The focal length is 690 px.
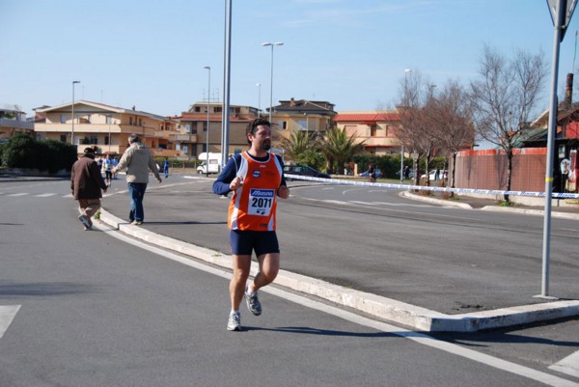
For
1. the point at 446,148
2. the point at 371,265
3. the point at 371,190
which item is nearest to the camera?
the point at 371,265

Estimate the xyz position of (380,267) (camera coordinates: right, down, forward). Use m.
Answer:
(1.20, 0.98, 9.06)

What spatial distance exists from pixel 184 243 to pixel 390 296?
4.97 m

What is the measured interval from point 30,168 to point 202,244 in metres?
47.2

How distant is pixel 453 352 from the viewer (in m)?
5.42

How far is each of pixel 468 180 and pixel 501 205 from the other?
8.87 m

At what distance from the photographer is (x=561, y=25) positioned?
7.05 metres

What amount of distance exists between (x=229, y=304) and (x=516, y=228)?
11.2m

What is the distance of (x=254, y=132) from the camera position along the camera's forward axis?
5949 mm

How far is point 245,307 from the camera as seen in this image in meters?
6.98

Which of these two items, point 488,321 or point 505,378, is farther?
point 488,321

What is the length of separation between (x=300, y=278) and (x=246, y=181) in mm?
2468

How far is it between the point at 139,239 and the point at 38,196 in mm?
15053

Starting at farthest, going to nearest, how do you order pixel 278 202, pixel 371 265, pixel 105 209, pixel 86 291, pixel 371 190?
pixel 371 190 > pixel 278 202 > pixel 105 209 > pixel 371 265 > pixel 86 291

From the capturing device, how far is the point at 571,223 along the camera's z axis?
63.2 feet

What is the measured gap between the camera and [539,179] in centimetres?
2983

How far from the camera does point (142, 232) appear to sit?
41.7 ft

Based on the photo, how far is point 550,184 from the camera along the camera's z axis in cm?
711

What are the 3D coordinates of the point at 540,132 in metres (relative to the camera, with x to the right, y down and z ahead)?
(11.88, -2.87, 32.41)

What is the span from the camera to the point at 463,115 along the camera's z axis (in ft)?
119

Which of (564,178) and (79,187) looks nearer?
(79,187)

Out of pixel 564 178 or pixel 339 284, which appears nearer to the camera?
pixel 339 284

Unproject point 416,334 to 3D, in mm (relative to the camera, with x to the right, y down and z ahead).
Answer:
(1104, 1226, 5969)
